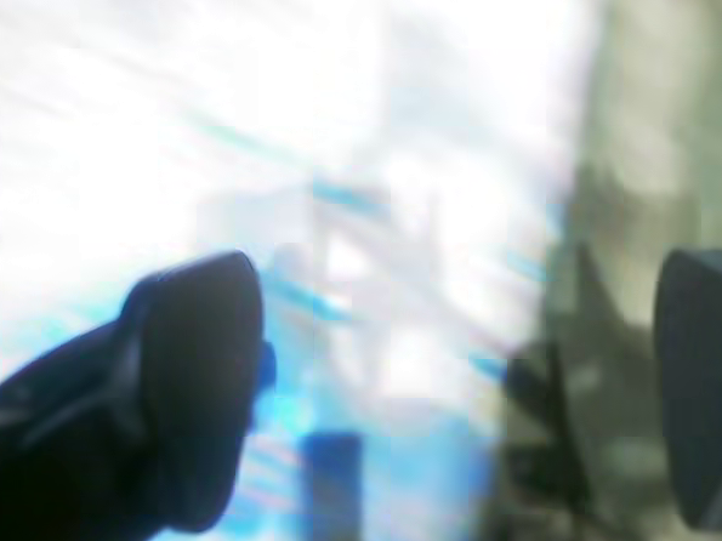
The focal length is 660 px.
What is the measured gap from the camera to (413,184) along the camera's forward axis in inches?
8.13

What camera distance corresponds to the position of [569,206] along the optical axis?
0.655 ft

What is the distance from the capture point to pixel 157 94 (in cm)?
22.2

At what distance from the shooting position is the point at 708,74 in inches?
7.99

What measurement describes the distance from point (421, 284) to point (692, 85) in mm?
109

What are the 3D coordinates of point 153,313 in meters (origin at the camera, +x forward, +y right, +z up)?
(0.079, -0.023, -0.005)

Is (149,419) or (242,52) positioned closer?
(149,419)

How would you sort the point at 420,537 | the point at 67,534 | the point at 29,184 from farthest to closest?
the point at 29,184 → the point at 420,537 → the point at 67,534

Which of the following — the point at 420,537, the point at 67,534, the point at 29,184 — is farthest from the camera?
the point at 29,184

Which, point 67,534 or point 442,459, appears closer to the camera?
point 67,534

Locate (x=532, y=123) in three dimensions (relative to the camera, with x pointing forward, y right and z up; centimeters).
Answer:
(20.6, 5.4, 4.6)

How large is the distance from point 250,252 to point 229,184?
0.86 inches

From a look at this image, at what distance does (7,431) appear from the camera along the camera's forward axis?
0.219 ft

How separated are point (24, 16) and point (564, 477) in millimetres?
218

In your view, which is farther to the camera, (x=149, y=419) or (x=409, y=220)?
(x=409, y=220)

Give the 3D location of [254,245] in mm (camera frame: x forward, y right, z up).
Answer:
(208, -31, 7)

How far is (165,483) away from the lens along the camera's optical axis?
81 millimetres

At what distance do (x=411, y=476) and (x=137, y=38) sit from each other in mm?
159

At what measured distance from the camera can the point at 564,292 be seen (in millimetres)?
194

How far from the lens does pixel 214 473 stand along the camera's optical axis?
0.293ft

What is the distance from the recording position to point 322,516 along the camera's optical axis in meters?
0.189

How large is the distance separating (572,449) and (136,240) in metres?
0.144

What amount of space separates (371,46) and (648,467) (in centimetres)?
15.5
